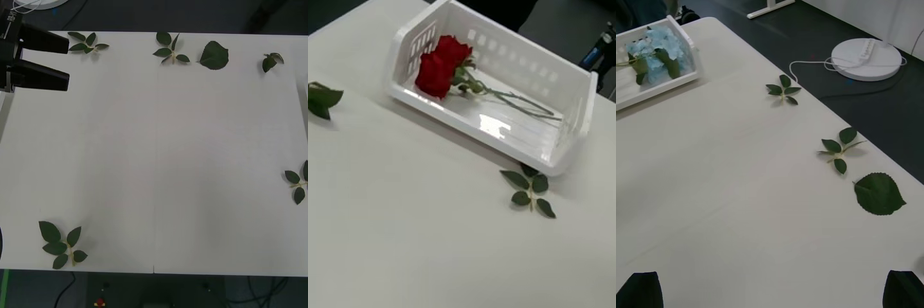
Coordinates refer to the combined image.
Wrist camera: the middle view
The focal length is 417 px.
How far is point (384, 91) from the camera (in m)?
0.77
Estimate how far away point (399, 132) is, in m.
0.71
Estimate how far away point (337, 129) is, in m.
0.66
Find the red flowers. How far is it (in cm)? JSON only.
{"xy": [441, 68], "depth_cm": 75.4}
